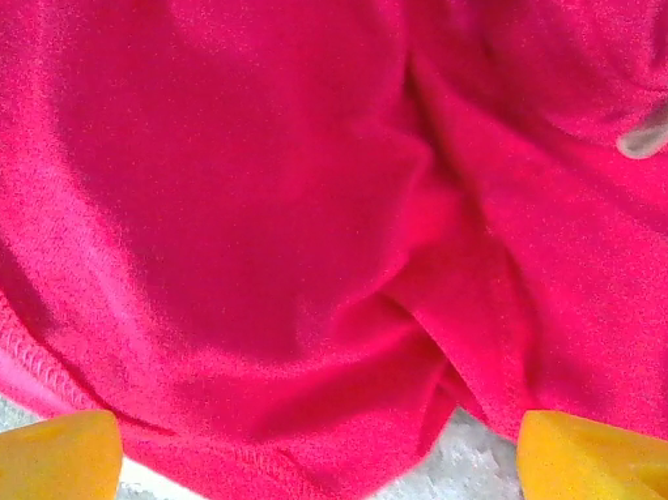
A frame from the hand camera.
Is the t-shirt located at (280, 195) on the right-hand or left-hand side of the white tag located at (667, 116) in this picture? left
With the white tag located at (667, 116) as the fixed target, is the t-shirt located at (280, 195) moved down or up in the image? up
